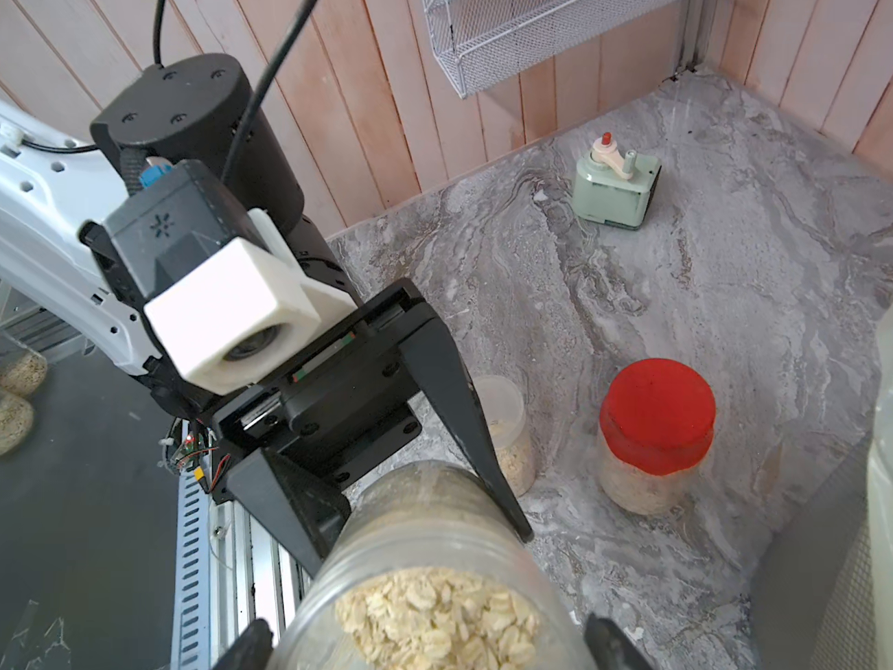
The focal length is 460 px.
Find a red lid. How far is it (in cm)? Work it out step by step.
Position in the image: (656, 411)
Endpoints: (635, 466), (685, 365)
Span in the image = √((685 − 635)² + (466 − 365)²) = 113 px
Real span ≈ 7.1 cm
Distance from the camera = focal length × real span ÷ span in the image = 460 × 7.1 ÷ 113 = 28.9 cm
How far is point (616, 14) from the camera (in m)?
0.531
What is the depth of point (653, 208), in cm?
55.5
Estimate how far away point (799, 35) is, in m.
0.542
